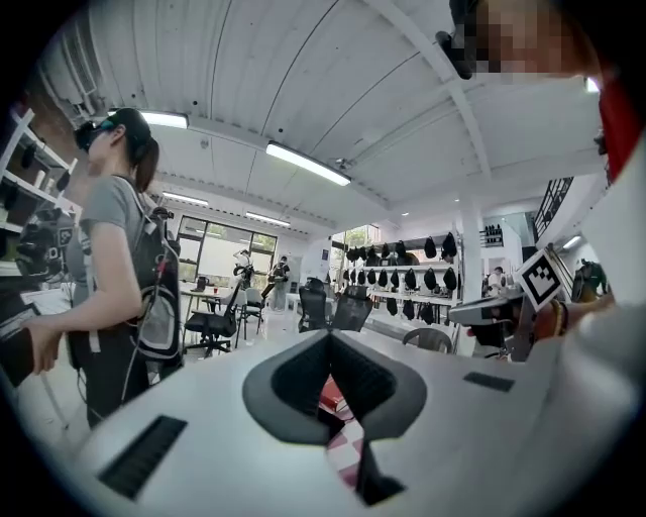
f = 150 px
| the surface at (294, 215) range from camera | 3.9 m |
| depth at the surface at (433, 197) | 2.2 m |
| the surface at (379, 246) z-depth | 2.5 m |
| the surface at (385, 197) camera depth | 2.8 m |
